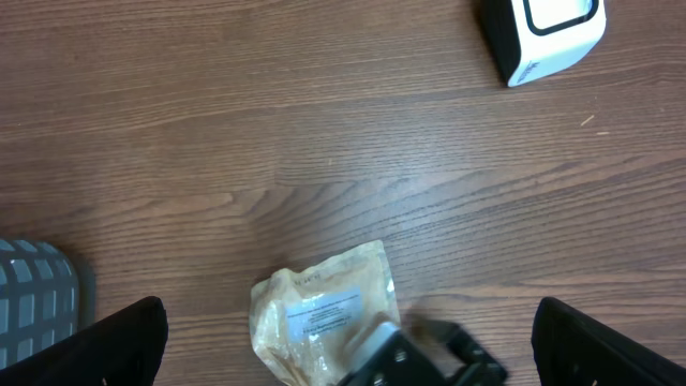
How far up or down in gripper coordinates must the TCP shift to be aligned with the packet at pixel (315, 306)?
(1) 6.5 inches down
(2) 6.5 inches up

(1)

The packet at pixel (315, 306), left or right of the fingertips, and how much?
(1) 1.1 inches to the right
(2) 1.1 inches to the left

(2)

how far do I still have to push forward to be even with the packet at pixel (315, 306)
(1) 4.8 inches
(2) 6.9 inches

(2)

